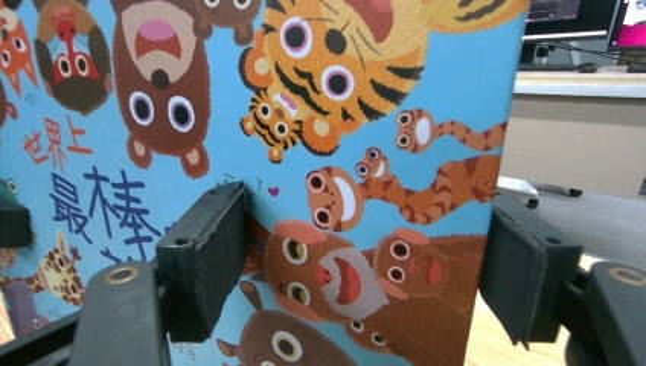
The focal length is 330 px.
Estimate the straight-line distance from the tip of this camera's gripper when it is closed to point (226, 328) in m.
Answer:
0.068

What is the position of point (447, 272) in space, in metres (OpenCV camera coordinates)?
(0.031, 0.022, 0.083)

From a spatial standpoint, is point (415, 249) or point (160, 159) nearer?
point (415, 249)

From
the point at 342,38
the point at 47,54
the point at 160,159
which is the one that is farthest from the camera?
the point at 47,54

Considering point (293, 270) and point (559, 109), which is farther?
point (559, 109)

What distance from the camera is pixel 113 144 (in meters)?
0.143

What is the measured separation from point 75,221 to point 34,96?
0.218ft

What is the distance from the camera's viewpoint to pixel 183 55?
10.1 cm

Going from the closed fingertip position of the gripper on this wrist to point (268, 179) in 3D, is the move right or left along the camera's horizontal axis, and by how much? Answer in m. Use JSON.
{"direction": "left", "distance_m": 0.024}

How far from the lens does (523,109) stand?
1270 mm

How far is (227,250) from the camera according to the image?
0.088m

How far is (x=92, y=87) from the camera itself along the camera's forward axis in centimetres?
13.8

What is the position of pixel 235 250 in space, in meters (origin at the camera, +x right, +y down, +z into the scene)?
(-0.024, 0.019, 0.094)

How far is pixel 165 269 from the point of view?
71 millimetres

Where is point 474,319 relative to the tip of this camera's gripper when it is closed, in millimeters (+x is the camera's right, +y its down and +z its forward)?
(142, 125, 211)

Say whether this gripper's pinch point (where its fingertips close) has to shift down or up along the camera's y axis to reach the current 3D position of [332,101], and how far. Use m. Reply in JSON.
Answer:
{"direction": "up", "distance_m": 0.029}

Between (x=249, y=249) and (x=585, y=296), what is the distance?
0.089 meters

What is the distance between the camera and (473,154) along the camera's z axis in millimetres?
74

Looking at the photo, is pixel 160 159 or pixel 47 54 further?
pixel 47 54

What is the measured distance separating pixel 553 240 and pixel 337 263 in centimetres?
5.2

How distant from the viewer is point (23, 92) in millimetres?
166

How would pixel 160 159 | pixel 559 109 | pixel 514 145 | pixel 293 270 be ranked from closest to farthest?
pixel 293 270, pixel 160 159, pixel 559 109, pixel 514 145

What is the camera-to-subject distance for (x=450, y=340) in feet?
0.283

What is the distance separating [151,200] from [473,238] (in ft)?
0.406

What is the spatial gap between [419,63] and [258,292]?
0.088 metres

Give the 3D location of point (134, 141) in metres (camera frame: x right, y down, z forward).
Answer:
(-0.076, -0.017, 0.133)

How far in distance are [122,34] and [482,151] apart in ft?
0.402
